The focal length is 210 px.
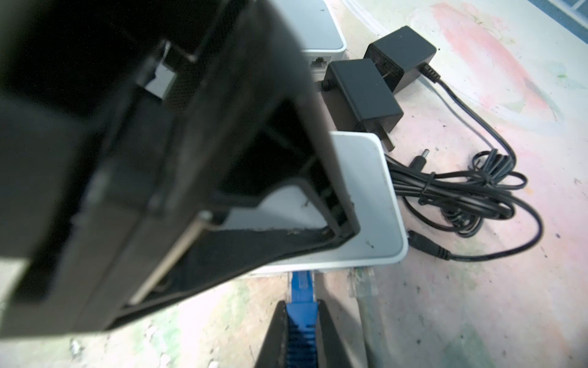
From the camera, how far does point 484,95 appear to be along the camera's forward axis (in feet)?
0.642

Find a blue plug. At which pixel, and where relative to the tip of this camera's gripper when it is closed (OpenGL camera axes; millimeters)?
[301, 314], offset (2, 5, 12)

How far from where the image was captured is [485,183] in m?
0.132

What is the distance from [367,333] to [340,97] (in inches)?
4.98

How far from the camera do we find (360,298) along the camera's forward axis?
10.1 centimetres

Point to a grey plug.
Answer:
(360,280)

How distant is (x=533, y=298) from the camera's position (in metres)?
0.123

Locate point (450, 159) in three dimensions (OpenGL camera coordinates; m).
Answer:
(0.115, 0.023, -0.156)

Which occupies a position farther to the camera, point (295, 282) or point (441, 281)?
point (441, 281)

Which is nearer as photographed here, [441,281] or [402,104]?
[441,281]

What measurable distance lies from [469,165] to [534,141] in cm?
8.3

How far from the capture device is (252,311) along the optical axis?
98mm

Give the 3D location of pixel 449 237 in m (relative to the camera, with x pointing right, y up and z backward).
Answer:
(0.094, -0.026, -0.130)

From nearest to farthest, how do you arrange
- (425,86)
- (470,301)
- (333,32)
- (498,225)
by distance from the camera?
(470,301)
(498,225)
(333,32)
(425,86)

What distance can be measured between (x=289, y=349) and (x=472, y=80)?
0.872 ft

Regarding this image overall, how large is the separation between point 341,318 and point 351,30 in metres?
0.233

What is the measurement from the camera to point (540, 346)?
0.112 metres

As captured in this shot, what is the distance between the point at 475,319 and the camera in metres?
0.113

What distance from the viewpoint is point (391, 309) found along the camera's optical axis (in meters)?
0.108
